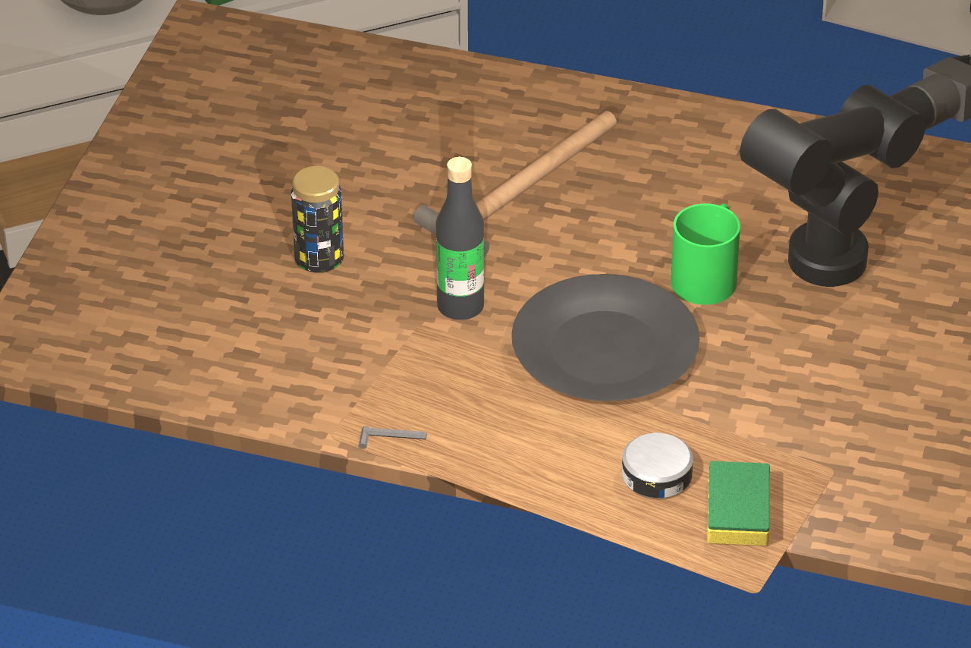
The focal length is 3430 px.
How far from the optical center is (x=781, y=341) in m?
4.32

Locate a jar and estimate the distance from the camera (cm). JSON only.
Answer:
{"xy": [317, 219], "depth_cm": 435.4}

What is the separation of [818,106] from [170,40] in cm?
163.7

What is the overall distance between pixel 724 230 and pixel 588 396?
0.32m

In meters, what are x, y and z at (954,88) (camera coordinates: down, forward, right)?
(-0.303, 4.417, 0.604)

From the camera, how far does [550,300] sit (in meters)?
4.36

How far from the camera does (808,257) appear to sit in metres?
4.39

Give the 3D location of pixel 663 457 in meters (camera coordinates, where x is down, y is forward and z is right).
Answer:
(0.160, 4.120, 0.214)

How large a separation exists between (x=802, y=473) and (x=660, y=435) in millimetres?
178

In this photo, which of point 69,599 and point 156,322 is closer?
point 156,322

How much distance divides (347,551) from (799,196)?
1208 millimetres

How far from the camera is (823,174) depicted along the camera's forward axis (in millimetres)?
4227

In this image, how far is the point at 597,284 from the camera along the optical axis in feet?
14.36

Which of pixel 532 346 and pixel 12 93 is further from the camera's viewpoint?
pixel 12 93

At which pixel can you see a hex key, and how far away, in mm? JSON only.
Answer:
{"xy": [388, 433], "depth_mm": 4191}

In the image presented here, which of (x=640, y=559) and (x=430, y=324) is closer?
(x=430, y=324)

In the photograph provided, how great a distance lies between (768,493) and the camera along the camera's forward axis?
408.0 cm

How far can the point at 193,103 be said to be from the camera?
4681mm

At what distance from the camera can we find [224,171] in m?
4.57
